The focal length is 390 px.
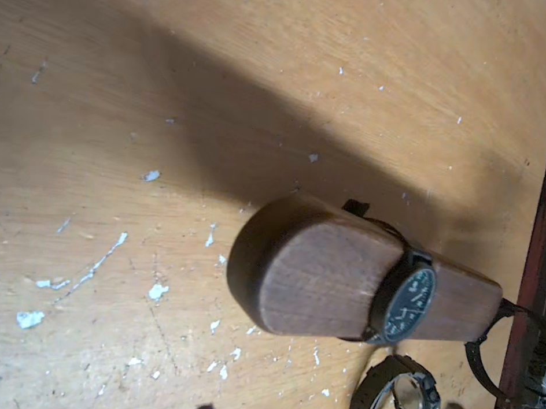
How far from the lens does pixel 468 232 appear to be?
1.415 feet

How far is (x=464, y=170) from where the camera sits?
39.9cm

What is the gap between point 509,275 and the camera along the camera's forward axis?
0.562 meters

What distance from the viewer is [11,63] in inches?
5.87

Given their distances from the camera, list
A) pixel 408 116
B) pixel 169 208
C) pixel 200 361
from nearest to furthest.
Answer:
pixel 169 208
pixel 200 361
pixel 408 116

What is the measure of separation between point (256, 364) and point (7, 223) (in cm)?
15.6

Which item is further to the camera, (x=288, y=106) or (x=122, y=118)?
(x=288, y=106)

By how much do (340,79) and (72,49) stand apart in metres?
0.157

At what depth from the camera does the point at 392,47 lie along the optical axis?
0.934 ft

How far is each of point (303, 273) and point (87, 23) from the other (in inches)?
4.85

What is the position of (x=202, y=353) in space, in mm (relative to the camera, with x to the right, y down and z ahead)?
(-37, 77, 222)

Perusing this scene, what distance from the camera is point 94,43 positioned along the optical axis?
16.4 centimetres

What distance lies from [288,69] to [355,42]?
6.4 centimetres

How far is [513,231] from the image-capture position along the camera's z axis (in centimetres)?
53.7

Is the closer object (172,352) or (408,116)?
(172,352)

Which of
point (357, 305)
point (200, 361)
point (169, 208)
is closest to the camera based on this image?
point (357, 305)

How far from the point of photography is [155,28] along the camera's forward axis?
0.581 ft

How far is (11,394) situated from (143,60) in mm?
137

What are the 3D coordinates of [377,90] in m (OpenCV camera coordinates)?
(0.080, -0.080, 0.282)

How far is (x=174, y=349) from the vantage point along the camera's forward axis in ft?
0.690

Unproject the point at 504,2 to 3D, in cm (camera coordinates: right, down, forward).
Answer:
(25.3, -20.7, 39.4)

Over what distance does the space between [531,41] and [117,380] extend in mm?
558

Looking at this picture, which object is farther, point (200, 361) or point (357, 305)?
point (200, 361)
